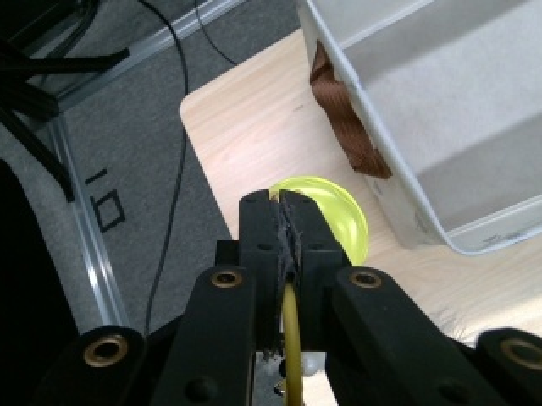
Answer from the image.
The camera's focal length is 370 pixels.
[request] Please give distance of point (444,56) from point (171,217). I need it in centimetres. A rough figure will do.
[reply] 95 centimetres
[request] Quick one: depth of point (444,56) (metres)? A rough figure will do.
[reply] 0.45 metres
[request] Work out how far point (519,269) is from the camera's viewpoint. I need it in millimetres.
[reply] 416 millimetres
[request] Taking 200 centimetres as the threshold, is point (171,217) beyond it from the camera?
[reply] no
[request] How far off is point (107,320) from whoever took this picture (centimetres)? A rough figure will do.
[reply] 122 centimetres
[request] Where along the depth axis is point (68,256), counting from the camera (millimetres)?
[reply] 1279 millimetres
